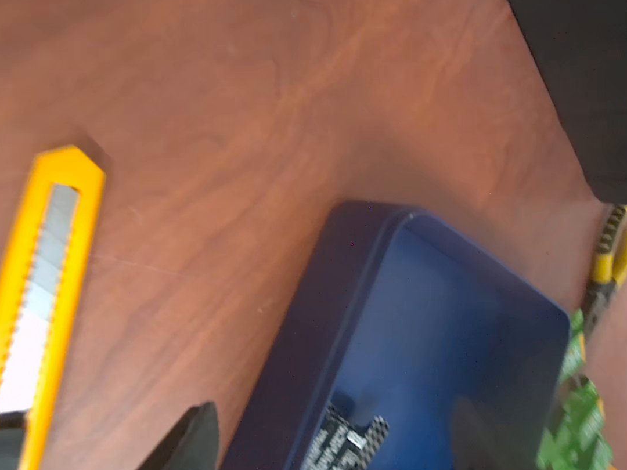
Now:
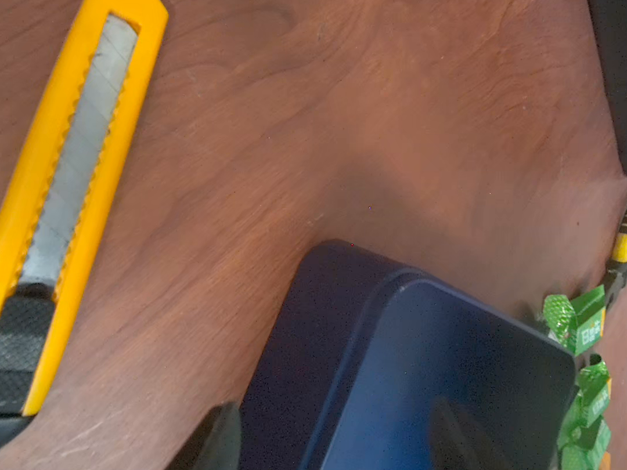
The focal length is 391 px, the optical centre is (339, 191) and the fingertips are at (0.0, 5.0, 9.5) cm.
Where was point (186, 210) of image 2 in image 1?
[140, 323]
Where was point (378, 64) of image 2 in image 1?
[311, 157]
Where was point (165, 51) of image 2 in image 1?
[108, 197]
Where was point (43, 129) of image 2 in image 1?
[4, 289]
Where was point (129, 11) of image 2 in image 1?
[69, 179]
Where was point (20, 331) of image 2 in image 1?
out of view
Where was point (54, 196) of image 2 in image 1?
[18, 342]
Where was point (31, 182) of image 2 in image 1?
out of view
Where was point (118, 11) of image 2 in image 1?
[59, 181]
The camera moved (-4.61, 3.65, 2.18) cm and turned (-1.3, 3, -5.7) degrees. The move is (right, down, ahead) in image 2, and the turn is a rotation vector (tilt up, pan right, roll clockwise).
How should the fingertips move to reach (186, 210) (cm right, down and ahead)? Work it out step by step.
Match in image 1: (140, 323)
Lens distortion: small, but non-square pixels can throw off triangulation
Estimated depth ≈ 15.7 cm
Right of the camera = (x - centre x) · depth / focal length = (186 - 339) · 15.7 / 391 = -6.1 cm
Down from the camera = (y - centre y) · depth / focal length = (210 - 191) · 15.7 / 391 = 0.8 cm
Offset = (right, down, depth) - fingertips = (-6.1, 0.8, 15.7) - (0.0, 5.0, 9.5) = (-6.1, -4.2, 6.2) cm
Would closing now pinch that exact spot? no
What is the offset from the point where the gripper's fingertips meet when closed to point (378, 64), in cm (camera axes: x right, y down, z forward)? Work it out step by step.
Match in image 1: (311, 157)
Lens distortion: small
With the camera's turn undone = (311, 157) rotated by (1.3, -3, 5.7) degrees = (294, 144)
Disparity in x = 294 - 378 = -84 px
Pixels from centre = 294 - 339 = -45 px
Depth = (focal length · move right - pixels from centre · move ahead) / disparity = (391 · (-4.61) - (-45) · 2.18) / (-84) = (-1802.51 - (-98.1)) / (-84) = -1704.41 / (-84) = 20.3 cm
Right of the camera ≈ 2.0 cm
Down from the camera ≈ -6.2 cm
Offset = (right, down, depth) - fingertips = (2.0, -6.2, 20.3) - (0.0, 5.0, 9.5) = (2.0, -11.2, 10.8) cm
Would closing now pinch that exact spot? no
